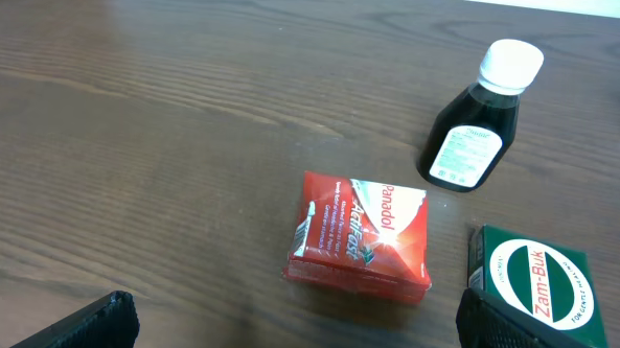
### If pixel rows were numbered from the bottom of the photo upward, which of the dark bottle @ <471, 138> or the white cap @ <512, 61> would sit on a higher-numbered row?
The white cap

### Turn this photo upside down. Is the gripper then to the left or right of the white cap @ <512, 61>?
Right

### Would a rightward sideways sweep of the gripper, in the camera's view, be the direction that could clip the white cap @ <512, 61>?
Yes

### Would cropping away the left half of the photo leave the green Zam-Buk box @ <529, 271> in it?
Yes

